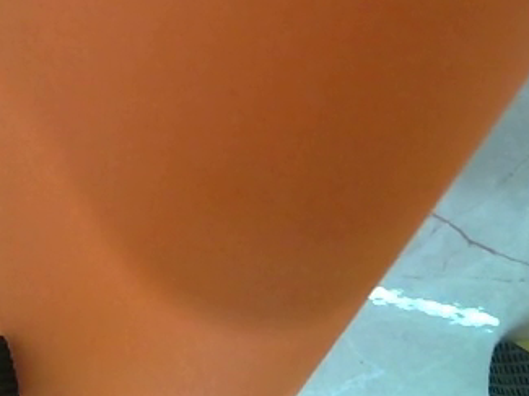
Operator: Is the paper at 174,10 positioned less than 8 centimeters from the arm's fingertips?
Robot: Yep
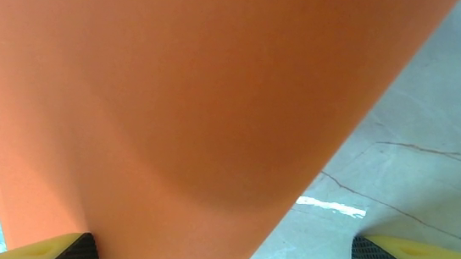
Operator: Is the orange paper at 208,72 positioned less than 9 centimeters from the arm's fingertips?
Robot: Yep
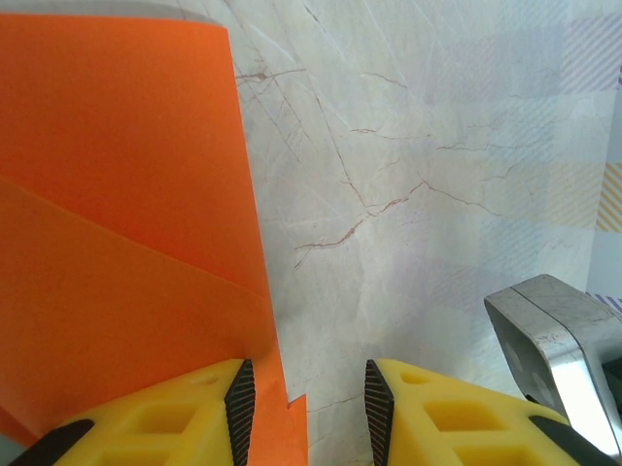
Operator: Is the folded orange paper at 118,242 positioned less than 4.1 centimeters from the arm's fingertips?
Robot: Nope
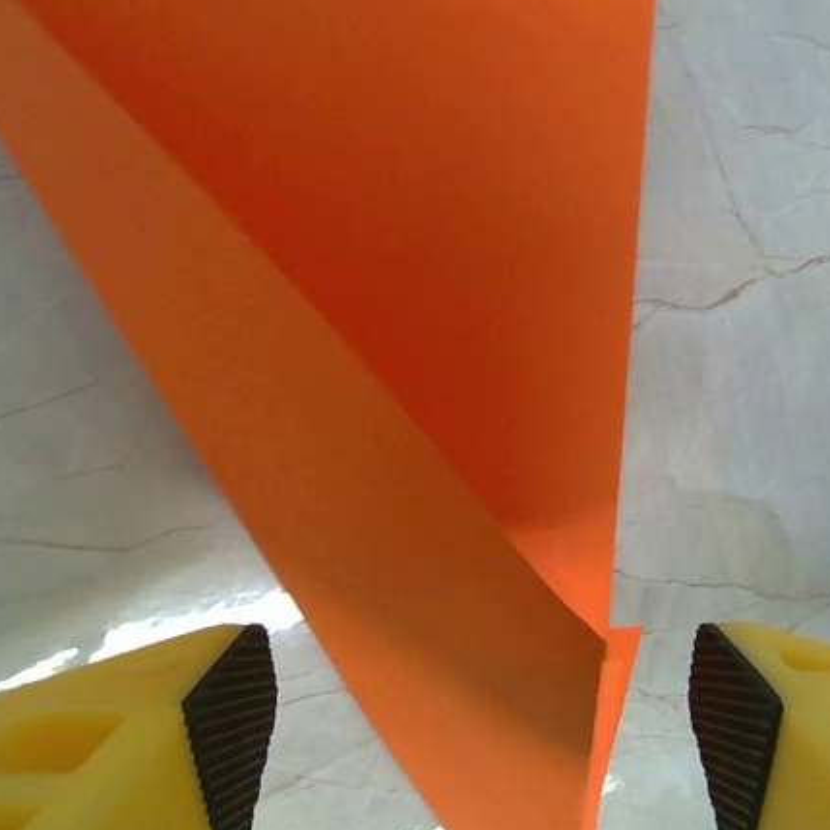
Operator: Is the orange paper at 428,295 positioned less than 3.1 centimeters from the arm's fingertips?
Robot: Nope
